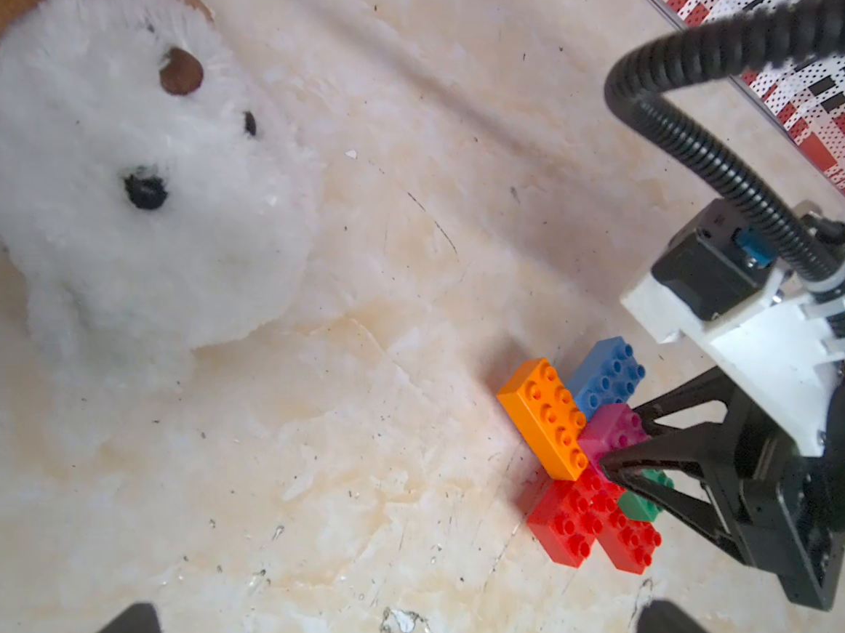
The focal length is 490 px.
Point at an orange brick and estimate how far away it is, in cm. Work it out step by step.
Location: (537, 402)
Opposite edges: (518, 371), (582, 471)
Size in the image = √((582 − 518)² + (471 − 371)²) = 119 px
True size ≈ 6.6 cm
Distance = focal length × true size ÷ size in the image = 490 × 6.6 ÷ 119 = 27.2 cm
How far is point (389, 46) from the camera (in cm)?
31.8
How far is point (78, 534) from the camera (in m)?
0.200
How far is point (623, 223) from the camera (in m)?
0.409
